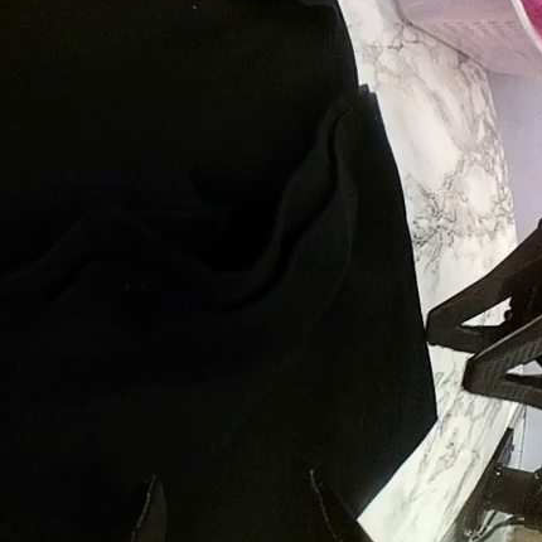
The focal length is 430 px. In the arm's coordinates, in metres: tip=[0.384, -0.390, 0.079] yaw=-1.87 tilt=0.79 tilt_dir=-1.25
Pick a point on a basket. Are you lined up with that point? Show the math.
Basket: pixel (469, 6)
Spot straight below the gripper: (128, 434)
Offset right in the image ≈ 0.226 m
Offset up in the image ≈ 0.247 m
Image right, in the arm's axes = (cos(yaw), sin(yaw)) = (cos(-1.87), sin(-1.87)) = (-0.295, -0.956)
Image up, in the arm's axes = (-sin(yaw), cos(yaw)) = (0.956, -0.295)
Move = offset right × image right + offset up × image up = 0.226 × (-0.295, -0.956) + 0.247 × (0.956, -0.295) = (0.169, -0.289) m
Goal = tip + move = (0.384, -0.390) + (0.169, -0.289) = (0.553, -0.679) m
Distance to move = √(0.169² + (-0.289)²) = 0.335 m
Lined up (within 0.02 m)? 0.335 ≥ 0.02, so no
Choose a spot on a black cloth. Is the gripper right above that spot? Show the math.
Black cloth: pixel (116, 251)
Spot straight below the gripper: (128, 434)
Offset right in the image ≈ -0.001 m
Offset up in the image ≈ 0.062 m
Image right, in the arm's axes = (cos(yaw), sin(yaw)) = (cos(-1.87), sin(-1.87)) = (-0.295, -0.956)
Image up, in the arm's axes = (-sin(yaw), cos(yaw)) = (0.956, -0.295)
Move = offset right × image right + offset up × image up = -0.001 × (-0.295, -0.956) + 0.062 × (0.956, -0.295) = (0.060, -0.017) m
Goal = tip + move = (0.384, -0.390) + (0.060, -0.017) = (0.444, -0.407) m
Distance to move = √(0.060² + (-0.017)²) = 0.062 m
Lined up (within 0.02 m)? 0.062 ≥ 0.02, so no
